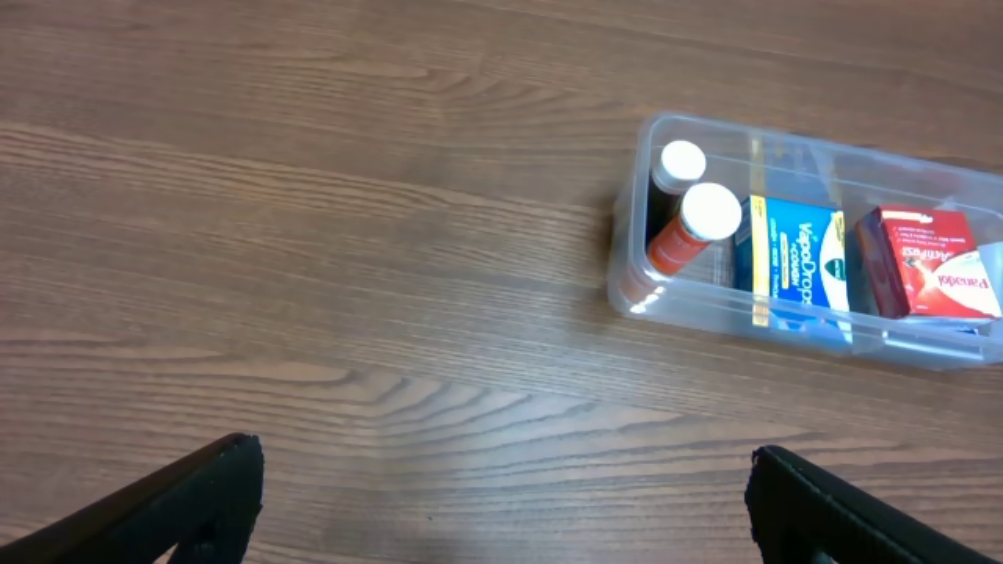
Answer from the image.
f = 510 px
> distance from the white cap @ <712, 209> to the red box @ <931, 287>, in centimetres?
20.6cm
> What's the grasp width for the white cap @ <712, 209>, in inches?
1.4in
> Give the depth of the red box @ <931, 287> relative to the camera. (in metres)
0.360m
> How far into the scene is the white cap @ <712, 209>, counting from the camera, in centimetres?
28.8cm
